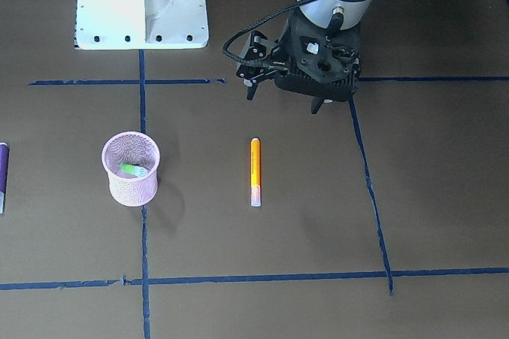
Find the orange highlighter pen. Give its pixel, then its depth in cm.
(255, 146), 93.6 cm
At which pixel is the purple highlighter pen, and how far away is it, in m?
(1, 173), 0.892 m
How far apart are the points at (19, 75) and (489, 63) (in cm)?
94.3
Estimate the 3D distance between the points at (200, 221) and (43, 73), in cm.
42.3
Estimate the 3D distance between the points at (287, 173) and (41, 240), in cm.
44.2
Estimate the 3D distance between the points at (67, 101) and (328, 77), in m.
0.571
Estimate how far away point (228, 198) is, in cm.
89.7
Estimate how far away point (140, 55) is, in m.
1.019
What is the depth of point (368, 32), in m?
1.069
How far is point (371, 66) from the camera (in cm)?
102.9
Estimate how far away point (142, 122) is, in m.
0.956
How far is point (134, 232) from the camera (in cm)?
86.6
